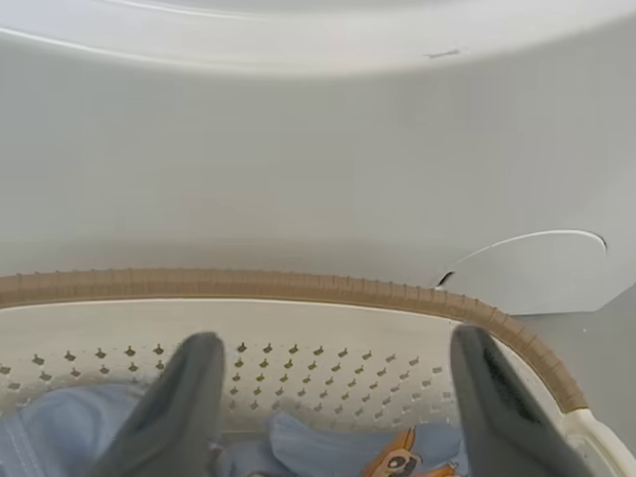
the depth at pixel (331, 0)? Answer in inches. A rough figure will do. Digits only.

7

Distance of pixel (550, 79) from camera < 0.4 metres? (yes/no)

Yes.

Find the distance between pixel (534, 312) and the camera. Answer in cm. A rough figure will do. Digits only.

41

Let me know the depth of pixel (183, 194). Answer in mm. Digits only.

228

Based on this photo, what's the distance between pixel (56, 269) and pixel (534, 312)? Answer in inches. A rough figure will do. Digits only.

12

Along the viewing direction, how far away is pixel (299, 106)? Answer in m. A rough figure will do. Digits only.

0.20

